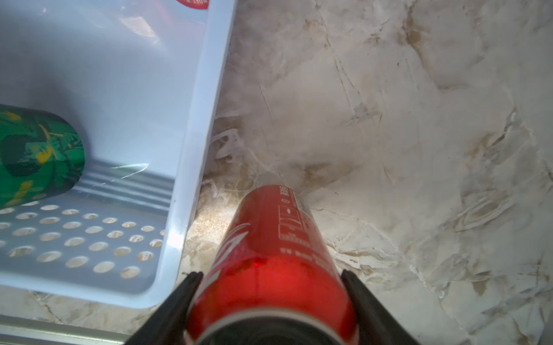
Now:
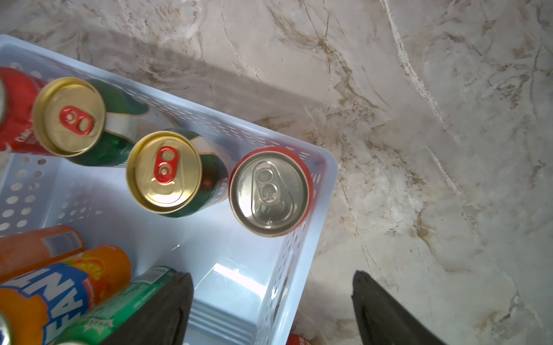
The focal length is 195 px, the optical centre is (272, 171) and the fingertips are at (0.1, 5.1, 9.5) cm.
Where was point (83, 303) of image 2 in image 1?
out of view
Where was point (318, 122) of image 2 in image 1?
out of view
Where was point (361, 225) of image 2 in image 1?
[334, 32]
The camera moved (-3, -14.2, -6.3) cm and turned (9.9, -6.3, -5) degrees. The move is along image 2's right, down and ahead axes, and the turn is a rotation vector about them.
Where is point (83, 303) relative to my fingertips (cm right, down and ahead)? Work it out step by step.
Same point in image 1: out of view, so can't triangulate
Depth by eye ≈ 18.0 cm
Right of the camera ≈ -17.6 cm
Down from the camera ≈ 11.5 cm
From the fingertips = (right, down, depth) − fingertips = (-17.6, 11.5, 18.0) − (0.1, 5.1, 9.5) = (-17.7, 6.4, 8.5) cm
Would the fingertips close on that exact spot? no
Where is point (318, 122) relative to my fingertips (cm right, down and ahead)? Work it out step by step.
Same point in image 1: out of view, so can't triangulate
Depth by eye ≈ 24.8 cm
Right of the camera ≈ 5.9 cm
Down from the camera ≈ -5.9 cm
From the fingertips = (right, down, depth) − fingertips = (5.9, -5.9, 24.8) − (0.1, 5.1, 9.5) = (5.8, -11.0, 15.3) cm
Would the fingertips close on that exact spot? no
